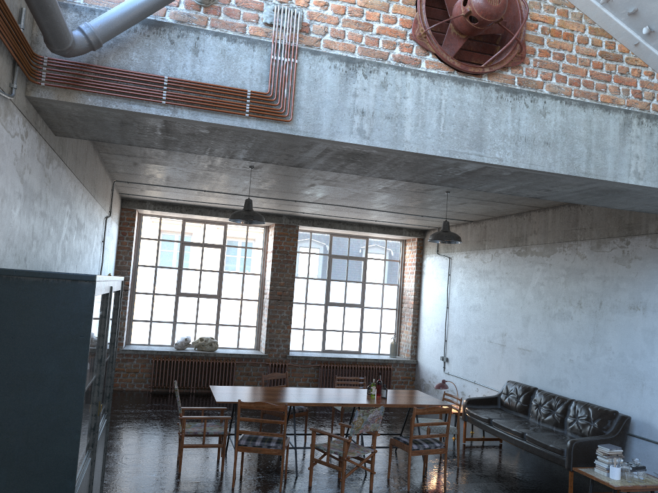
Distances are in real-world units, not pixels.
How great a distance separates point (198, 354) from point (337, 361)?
10.1 ft

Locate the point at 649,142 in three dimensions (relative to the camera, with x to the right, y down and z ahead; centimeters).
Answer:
(288, -94, 511)

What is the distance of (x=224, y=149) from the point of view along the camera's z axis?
4.82m

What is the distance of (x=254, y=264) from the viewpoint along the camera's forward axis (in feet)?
43.4

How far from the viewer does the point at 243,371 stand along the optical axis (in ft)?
40.2

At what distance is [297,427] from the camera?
9496mm

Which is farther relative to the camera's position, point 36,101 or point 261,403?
point 261,403

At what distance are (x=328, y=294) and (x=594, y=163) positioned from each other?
9220 mm

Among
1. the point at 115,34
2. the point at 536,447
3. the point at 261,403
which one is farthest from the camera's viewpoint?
the point at 536,447

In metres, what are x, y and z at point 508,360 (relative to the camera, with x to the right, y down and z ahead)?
(3.11, 1.97, 9.87)

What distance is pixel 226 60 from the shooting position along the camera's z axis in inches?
161

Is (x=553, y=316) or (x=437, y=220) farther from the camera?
(x=437, y=220)

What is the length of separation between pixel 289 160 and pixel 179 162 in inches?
126

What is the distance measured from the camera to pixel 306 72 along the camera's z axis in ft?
13.9

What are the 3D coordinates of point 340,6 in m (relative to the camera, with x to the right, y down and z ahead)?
(0.09, -1.88, 4.46)

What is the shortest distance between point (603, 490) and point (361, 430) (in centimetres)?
342

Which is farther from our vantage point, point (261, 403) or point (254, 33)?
point (261, 403)

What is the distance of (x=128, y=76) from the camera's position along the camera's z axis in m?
3.86

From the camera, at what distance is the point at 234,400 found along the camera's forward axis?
6.89 metres

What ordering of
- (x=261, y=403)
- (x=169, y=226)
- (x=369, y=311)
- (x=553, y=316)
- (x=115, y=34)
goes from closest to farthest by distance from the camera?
(x=115, y=34) < (x=261, y=403) < (x=553, y=316) < (x=169, y=226) < (x=369, y=311)

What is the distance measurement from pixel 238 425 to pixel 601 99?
5.03 metres

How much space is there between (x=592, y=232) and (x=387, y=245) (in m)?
6.41

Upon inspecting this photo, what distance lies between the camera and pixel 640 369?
7.16m
